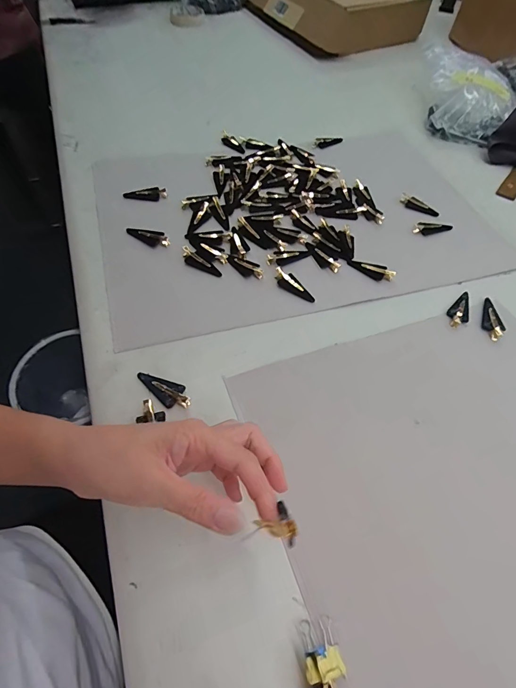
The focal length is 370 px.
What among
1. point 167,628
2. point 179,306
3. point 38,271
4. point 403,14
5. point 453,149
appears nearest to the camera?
point 167,628

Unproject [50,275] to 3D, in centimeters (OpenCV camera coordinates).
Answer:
(-71.3, -23.4, 127.6)

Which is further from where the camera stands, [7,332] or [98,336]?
[7,332]

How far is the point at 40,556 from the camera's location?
1.299 ft

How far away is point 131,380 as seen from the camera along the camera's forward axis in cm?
38.1

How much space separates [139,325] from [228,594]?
27.0 centimetres

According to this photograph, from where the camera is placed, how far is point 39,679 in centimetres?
29.7

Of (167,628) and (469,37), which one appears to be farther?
(469,37)

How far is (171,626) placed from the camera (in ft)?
0.89

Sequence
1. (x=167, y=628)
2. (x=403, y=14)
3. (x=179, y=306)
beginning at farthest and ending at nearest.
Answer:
(x=403, y=14) → (x=179, y=306) → (x=167, y=628)

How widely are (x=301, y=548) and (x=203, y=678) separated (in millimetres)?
150

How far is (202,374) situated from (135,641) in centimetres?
22.5

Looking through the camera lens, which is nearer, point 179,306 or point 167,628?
point 167,628

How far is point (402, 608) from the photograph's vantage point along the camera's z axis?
0.37 metres

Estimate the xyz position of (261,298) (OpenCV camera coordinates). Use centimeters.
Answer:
(0.4, -5.4, 44.8)

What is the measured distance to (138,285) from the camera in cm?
44.5

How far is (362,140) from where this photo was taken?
65.9 centimetres

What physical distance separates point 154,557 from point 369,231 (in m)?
0.48

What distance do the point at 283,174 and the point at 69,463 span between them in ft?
1.69

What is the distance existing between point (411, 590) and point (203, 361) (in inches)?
12.43

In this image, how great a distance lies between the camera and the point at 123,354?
0.39m

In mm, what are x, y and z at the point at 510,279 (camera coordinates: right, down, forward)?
(335, -85, 493)

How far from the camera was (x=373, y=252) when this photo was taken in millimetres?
513
